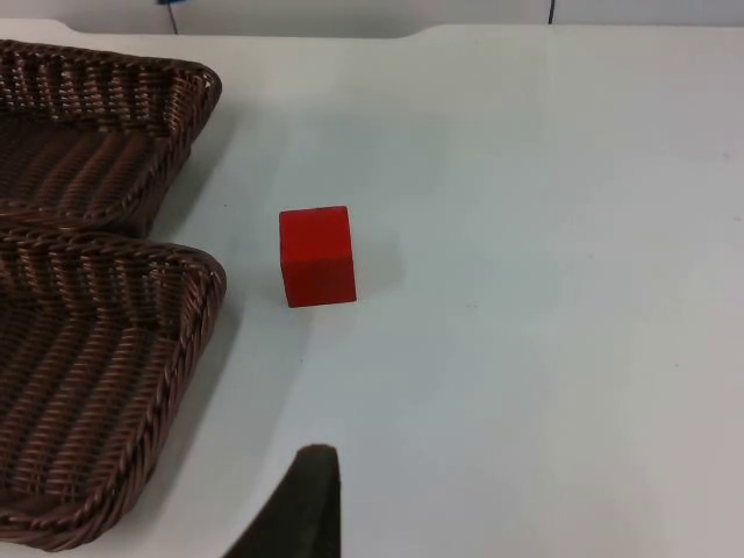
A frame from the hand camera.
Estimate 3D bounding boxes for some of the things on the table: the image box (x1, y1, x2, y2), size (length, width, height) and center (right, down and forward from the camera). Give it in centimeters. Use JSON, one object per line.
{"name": "red cube", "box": [279, 206, 357, 308], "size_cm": [4.9, 4.7, 4.8], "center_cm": [-3.7, -1.3, 49.4]}

